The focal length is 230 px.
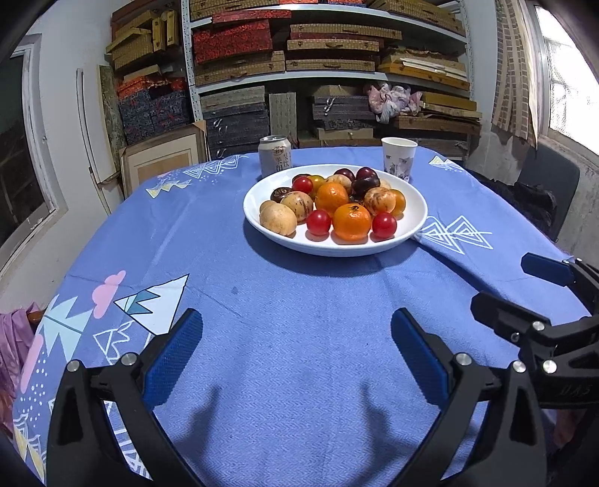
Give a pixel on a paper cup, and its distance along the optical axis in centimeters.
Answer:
(398, 159), 38.1 centimeters

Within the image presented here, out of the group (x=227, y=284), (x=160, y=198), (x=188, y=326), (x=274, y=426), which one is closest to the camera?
(x=188, y=326)

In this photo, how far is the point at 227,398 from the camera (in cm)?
14.0

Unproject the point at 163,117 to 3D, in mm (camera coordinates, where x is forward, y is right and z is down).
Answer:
(1150, -865, -846)

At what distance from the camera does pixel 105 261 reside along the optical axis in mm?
282

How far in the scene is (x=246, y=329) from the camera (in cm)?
19.1

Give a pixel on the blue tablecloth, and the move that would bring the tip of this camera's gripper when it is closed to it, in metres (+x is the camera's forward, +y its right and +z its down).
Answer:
(292,292), offset (0.091, -0.003, 0.010)

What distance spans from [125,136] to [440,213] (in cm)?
183.1

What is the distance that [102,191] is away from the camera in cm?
104.3

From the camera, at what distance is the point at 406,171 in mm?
395

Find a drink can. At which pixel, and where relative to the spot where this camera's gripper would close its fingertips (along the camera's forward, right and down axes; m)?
(275, 155), offset (0.277, -0.038, -0.206)

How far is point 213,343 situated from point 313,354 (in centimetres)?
8.7

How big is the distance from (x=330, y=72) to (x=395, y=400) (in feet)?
4.74

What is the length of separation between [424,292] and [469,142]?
5.888ft

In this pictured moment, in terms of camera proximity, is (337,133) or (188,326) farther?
(337,133)

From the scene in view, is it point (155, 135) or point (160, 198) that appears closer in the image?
point (160, 198)

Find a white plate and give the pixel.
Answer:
(411, 221)

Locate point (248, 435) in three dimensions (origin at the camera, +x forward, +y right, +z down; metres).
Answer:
(0.116, -0.032, 0.129)

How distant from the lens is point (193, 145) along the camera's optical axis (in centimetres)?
115.9

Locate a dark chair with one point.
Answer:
(552, 170)

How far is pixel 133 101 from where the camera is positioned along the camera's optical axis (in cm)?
103.8

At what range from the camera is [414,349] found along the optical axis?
0.08 m
